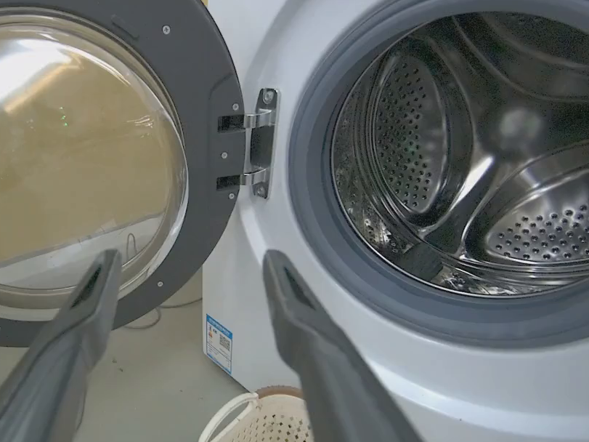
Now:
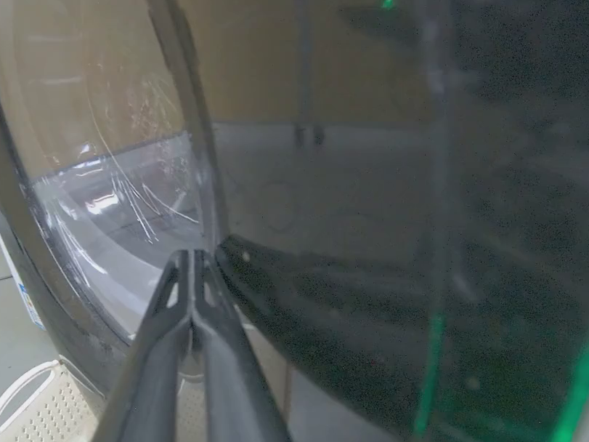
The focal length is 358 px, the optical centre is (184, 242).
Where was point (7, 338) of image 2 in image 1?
[178, 363]
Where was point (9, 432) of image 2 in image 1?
out of view
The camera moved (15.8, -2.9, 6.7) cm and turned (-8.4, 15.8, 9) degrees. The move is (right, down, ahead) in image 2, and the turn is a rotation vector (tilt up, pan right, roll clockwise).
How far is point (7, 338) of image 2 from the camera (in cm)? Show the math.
Match in image 1: (178, 363)
Lens distortion: small
With the camera's turn undone = (178, 363) rotated by (8.4, -15.8, -9) degrees = (94, 317)
Disparity in x = 94 - 7 = 87 px
Pixels from centre = 94 - 184 = -90 px
Depth = (focal length * move right - pixels from centre * move ahead) / disparity = (358 * 15.8 - (-90) * 6.7) / 87 = (5656.4 - (-603)) / 87 = 6259.4 / 87 = 71.9 cm
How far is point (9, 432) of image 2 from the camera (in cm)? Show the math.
Match in image 1: out of view, so can't triangulate
Depth by eye ≈ 43.8 cm
